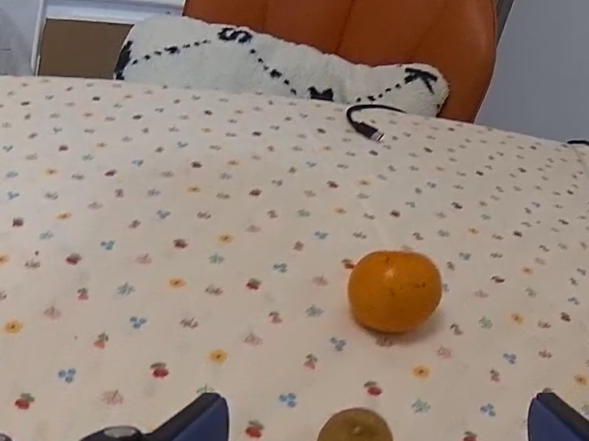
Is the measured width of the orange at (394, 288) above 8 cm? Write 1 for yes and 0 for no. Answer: 0
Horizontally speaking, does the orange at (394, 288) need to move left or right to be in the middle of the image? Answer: left
